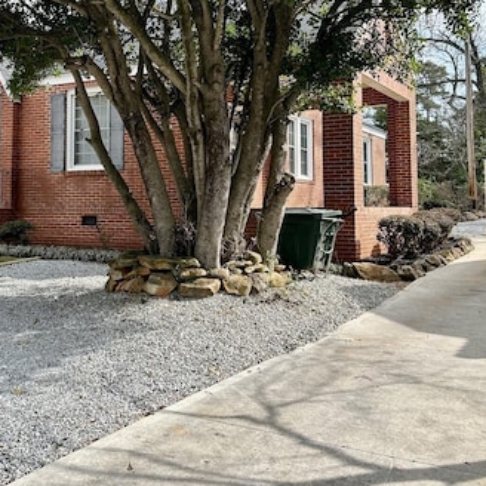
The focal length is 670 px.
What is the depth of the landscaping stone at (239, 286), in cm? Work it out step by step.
Opposite edges: (222, 284), (252, 284)
Physical span: about 31.9 cm
Span in pixels = 252 - 222 = 30 px
Depth = focal length * physical span / span in pixels = 670 * 31.9 / 30 = 712.4 cm
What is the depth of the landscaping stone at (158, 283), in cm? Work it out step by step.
Opposite edges: (144, 285), (177, 285)
Physical span: about 34.1 cm
Span in pixels = 177 - 144 = 33 px
Depth = focal length * physical span / span in pixels = 670 * 34.1 / 33 = 692.3 cm
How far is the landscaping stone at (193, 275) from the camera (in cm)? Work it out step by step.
Opposite edges: (177, 276), (206, 272)
Physical span: about 30.1 cm
Span in pixels = sqrt((206 - 177)^2 + (276 - 272)^2) = 29 px
Depth = focal length * physical span / span in pixels = 670 * 30.1 / 29 = 695.4 cm
